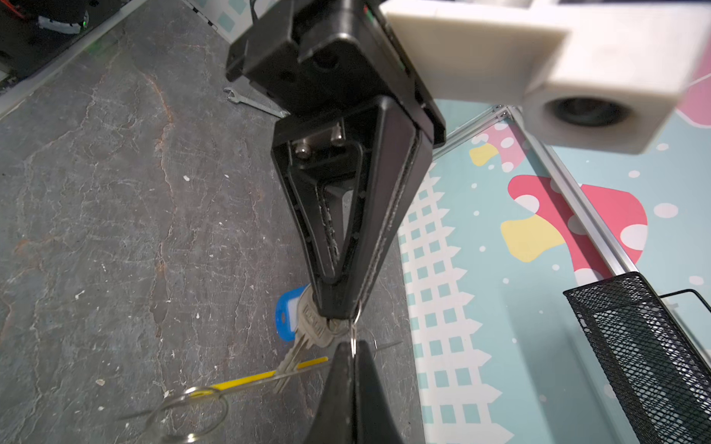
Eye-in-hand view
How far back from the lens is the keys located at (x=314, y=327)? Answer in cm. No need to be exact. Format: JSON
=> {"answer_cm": 13}
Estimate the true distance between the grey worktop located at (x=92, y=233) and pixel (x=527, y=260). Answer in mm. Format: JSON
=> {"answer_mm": 718}
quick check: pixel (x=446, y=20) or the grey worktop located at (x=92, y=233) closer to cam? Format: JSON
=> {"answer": "pixel (x=446, y=20)"}
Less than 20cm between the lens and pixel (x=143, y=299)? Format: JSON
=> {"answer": false}
